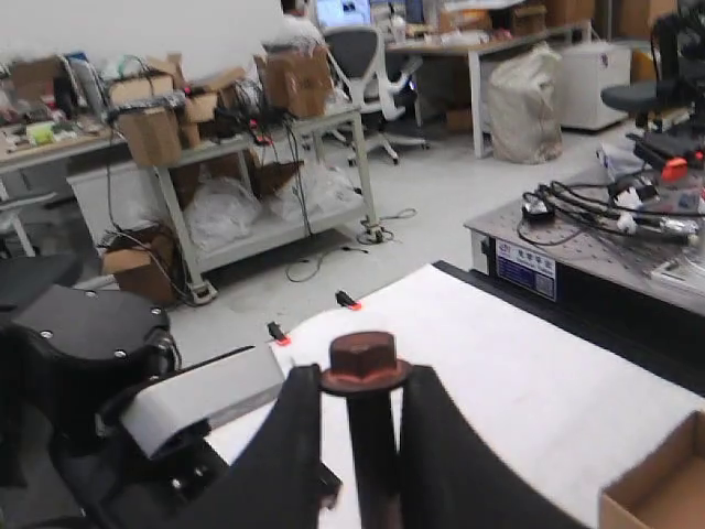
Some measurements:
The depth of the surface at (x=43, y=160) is 246.3 centimetres.
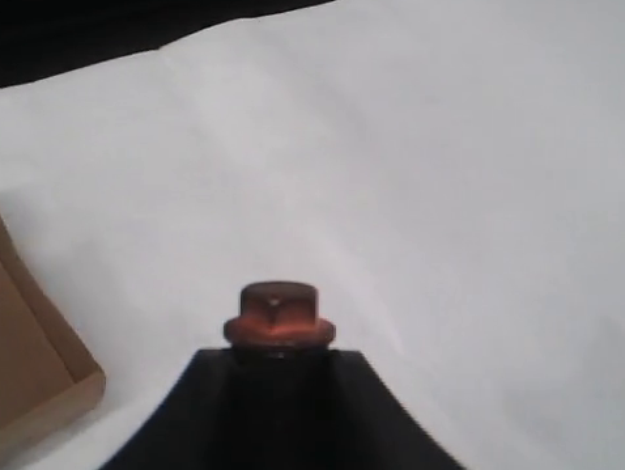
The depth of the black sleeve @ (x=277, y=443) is 10.3 centimetres.
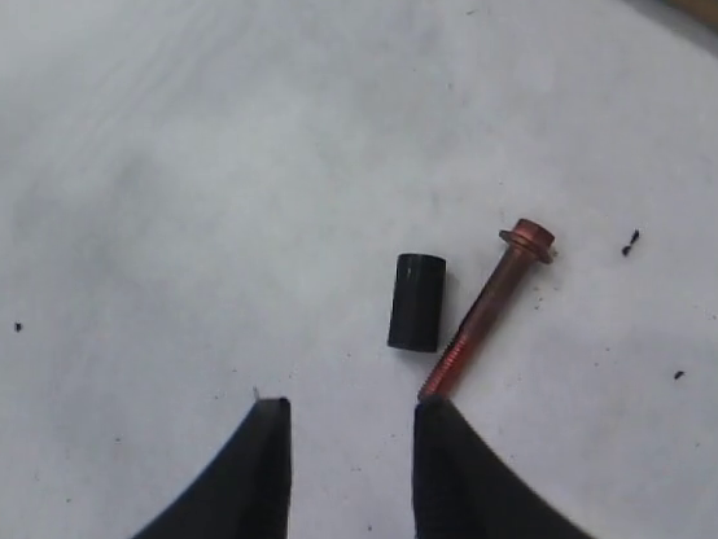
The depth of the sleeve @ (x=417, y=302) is 22.5 centimetres.
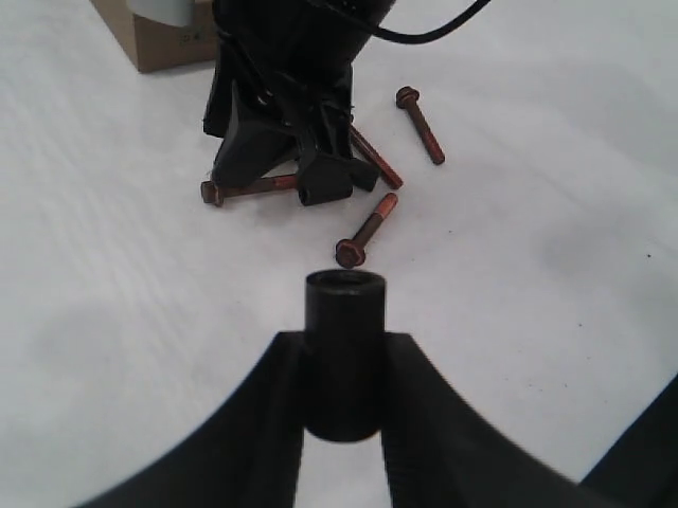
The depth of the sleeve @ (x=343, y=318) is 10.4 centimetres.
